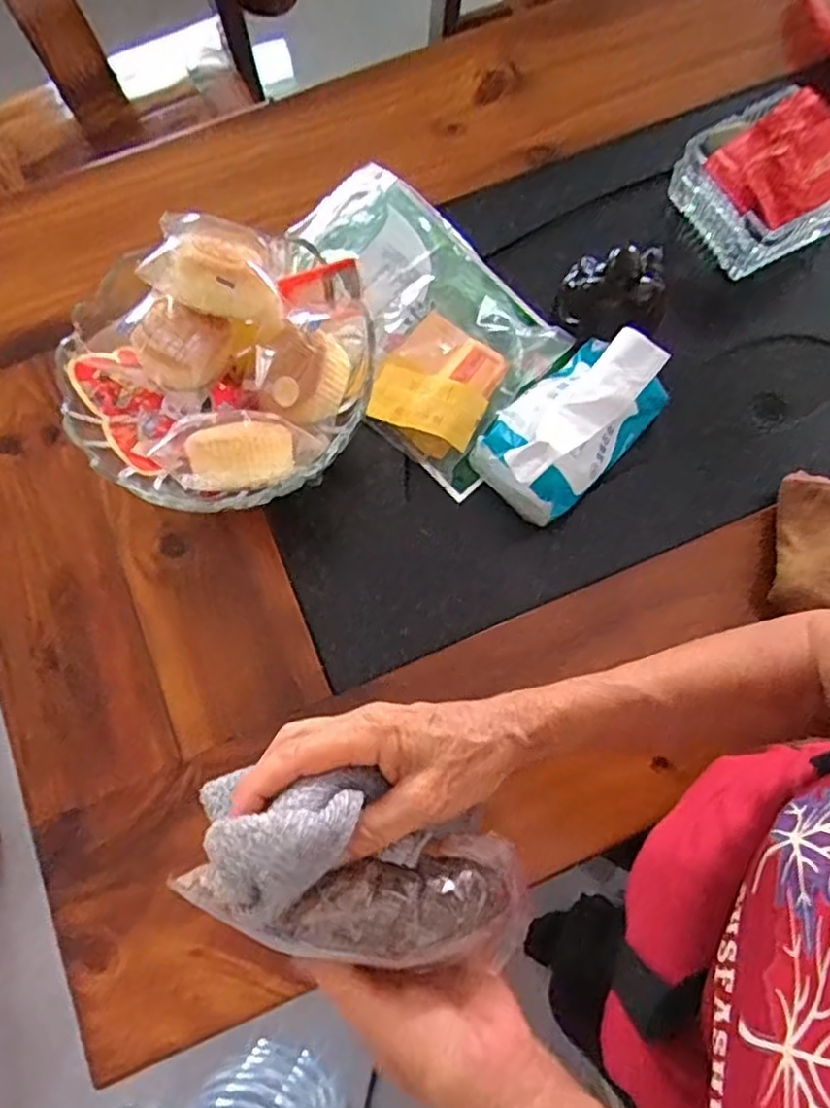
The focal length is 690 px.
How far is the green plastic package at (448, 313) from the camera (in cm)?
61.6
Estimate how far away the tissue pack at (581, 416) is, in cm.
56.6
